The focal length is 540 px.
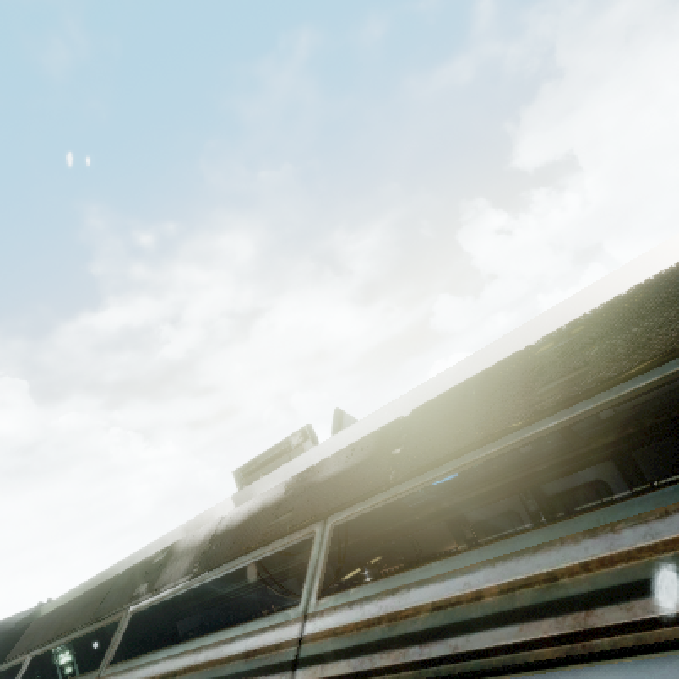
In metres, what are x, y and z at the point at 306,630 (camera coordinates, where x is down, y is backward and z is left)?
(1.97, -3.56, 0.22)

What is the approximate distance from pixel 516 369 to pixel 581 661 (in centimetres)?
293

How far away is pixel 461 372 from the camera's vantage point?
18.4 ft

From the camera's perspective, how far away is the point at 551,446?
1078 centimetres

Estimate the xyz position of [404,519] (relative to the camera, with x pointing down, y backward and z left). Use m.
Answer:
(3.69, -10.89, -1.31)

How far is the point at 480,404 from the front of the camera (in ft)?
15.8

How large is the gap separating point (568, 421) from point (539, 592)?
37.3 inches

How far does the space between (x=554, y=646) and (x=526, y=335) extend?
130 inches

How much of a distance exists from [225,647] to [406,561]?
8.96 m

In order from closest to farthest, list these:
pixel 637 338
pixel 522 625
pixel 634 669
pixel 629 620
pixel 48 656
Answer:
pixel 634 669
pixel 629 620
pixel 522 625
pixel 637 338
pixel 48 656

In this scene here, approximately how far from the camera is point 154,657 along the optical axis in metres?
4.98

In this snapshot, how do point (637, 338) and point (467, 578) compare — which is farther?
point (637, 338)

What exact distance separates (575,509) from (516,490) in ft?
4.31

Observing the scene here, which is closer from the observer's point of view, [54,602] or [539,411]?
[539,411]

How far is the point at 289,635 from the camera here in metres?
3.67

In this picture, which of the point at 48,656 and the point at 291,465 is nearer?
the point at 291,465

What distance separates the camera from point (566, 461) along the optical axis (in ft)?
29.5

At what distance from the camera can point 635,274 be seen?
15.1 feet

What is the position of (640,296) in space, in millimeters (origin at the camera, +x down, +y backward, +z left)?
(-313, -4243, -2311)

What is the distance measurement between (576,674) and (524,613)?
0.41 meters

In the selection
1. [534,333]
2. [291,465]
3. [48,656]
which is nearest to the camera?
[534,333]

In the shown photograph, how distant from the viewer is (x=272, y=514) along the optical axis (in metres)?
6.60

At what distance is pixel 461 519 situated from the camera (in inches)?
452
